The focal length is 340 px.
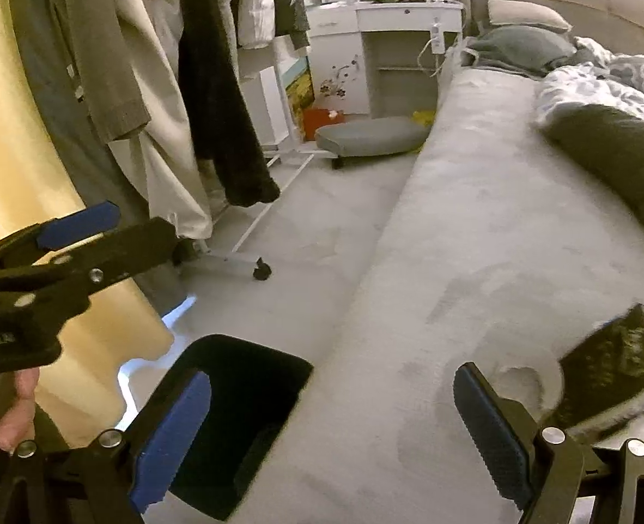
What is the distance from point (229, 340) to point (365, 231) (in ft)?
2.15

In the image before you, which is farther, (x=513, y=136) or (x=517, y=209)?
(x=513, y=136)

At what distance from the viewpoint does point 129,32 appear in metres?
0.36

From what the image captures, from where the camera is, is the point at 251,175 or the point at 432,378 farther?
the point at 251,175

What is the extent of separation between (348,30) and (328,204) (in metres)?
0.91

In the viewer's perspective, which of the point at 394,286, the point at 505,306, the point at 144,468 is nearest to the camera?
the point at 144,468

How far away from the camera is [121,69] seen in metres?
0.36

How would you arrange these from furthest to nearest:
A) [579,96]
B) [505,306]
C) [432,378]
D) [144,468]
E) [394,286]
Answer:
1. [579,96]
2. [394,286]
3. [505,306]
4. [432,378]
5. [144,468]

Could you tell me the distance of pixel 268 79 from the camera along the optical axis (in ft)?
3.90

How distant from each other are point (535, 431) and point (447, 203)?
29.3cm

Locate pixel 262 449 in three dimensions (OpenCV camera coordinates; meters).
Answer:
(-0.112, 0.344, 0.545)

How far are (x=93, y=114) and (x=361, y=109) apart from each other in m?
1.44

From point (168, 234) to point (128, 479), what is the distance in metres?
0.09

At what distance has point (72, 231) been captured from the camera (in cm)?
16.7

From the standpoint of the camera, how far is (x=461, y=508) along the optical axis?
0.12m

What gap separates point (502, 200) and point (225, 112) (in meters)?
0.49

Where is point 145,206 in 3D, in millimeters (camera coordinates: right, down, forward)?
(-406, -129, 687)

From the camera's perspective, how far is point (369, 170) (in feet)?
4.23

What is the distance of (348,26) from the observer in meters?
1.29

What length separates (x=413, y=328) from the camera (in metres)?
0.22

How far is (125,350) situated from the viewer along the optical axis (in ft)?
2.33

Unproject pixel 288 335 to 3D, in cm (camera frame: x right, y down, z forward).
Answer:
(-7.9, 17.0, 77.0)

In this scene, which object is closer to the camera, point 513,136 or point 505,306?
point 505,306
